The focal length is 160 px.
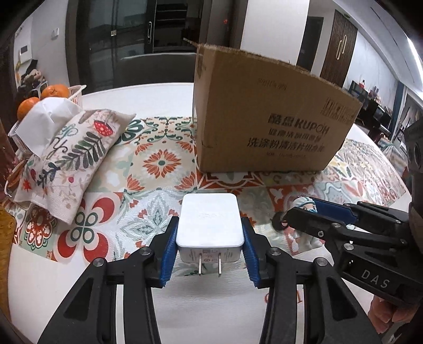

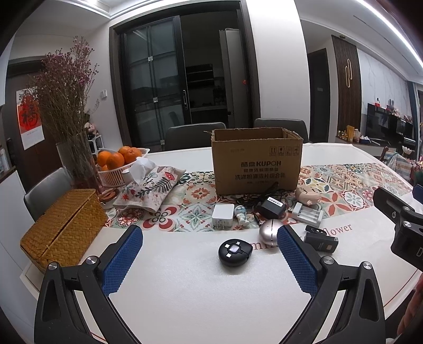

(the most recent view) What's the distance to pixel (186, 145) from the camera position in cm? about 90.3 cm
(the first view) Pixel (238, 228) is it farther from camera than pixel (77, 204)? no
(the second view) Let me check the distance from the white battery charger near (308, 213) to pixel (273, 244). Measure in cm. about 13.6 cm
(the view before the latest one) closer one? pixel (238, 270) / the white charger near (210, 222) the white charger near (210, 222)
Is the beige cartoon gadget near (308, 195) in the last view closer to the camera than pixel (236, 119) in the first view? no
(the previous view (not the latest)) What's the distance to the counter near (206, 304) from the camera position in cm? about 11.1 cm
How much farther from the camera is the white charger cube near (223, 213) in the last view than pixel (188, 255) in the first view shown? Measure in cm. 24.5 cm
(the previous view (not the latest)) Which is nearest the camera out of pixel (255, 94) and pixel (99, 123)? pixel (255, 94)
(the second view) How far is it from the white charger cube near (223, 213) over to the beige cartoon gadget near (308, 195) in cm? about 20.9 cm
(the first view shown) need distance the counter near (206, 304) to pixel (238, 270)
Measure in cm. about 4.5 cm
